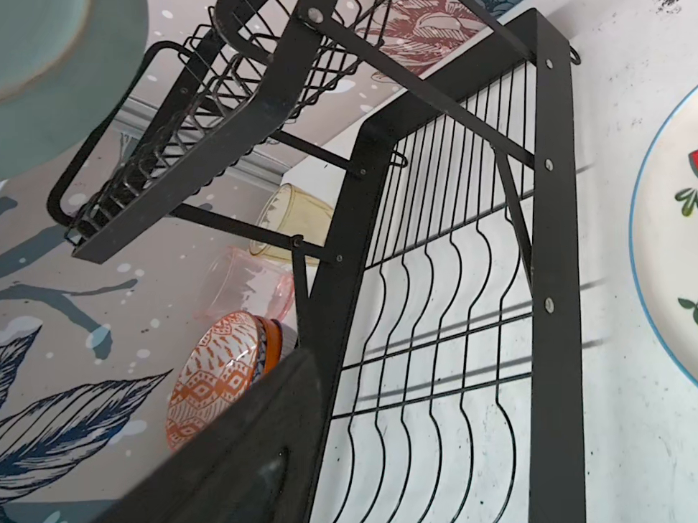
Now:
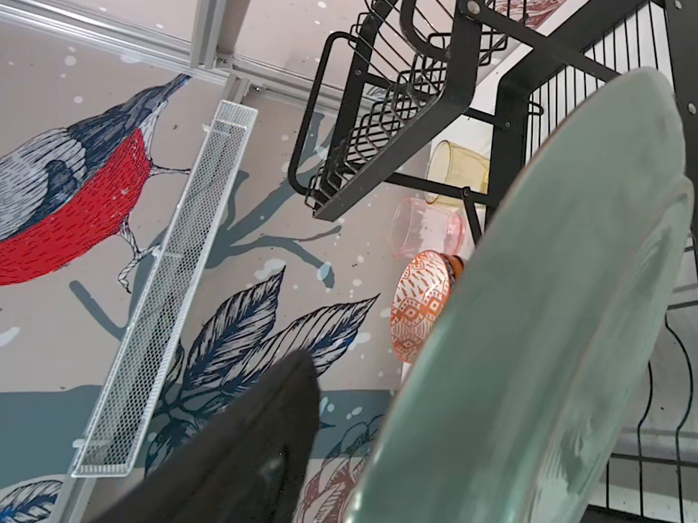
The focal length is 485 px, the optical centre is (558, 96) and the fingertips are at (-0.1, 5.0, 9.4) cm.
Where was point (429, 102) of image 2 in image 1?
[237, 107]
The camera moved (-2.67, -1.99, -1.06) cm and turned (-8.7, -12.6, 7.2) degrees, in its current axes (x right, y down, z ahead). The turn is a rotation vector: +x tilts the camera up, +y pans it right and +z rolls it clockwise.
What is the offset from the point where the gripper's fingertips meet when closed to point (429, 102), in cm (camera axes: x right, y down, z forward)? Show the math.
Same point in image 1: (237, 107)
Lens distortion: small
Corrected for the turn = (237, 107) rotated by (8.7, 12.6, -7.2) degrees = (371, 66)
Disparity in x = 371 - 429 = -58 px
Pixels from centre = 371 - 558 = -187 px
Depth = (focal length * move right - pixels from centre * move ahead) / disparity = (485 * (-2.67) - (-187) * (-1.06)) / (-58) = (-1294.95 - 198.22) / (-58) = -1493.17 / (-58) = 25.7 cm
Right of the camera = (x - centre x) * depth / focal length = (429 - 558) * 25.7 / 485 = -6.8 cm
Down from the camera = (y - centre y) * depth / focal length = (102 - 96) * 25.7 / 485 = 0.3 cm
From the fingertips = (right, down, depth) - fingertips = (-6.8, 0.3, 25.7) - (-0.1, 5.0, 9.4) = (-6.7, -4.7, 16.3) cm
Would the fingertips close on that exact spot? no
